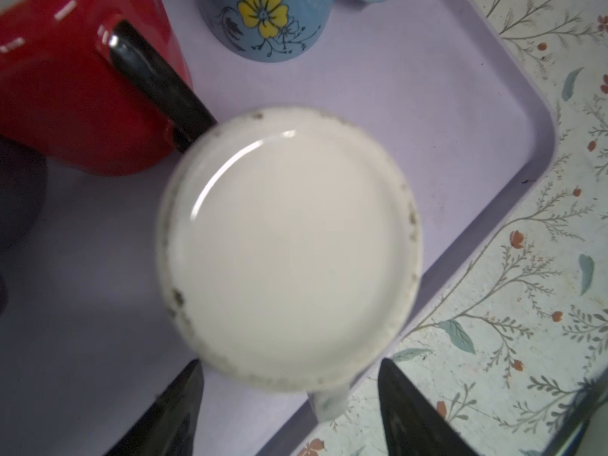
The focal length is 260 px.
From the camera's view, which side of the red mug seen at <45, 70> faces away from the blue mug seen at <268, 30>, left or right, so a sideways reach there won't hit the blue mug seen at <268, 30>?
left
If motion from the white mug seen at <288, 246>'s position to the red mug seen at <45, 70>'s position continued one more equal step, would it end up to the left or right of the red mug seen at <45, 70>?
left
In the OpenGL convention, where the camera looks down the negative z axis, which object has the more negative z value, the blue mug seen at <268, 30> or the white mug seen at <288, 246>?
the blue mug
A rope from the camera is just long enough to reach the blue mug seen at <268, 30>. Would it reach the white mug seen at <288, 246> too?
yes
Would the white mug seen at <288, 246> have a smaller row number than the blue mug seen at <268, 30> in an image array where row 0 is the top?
no
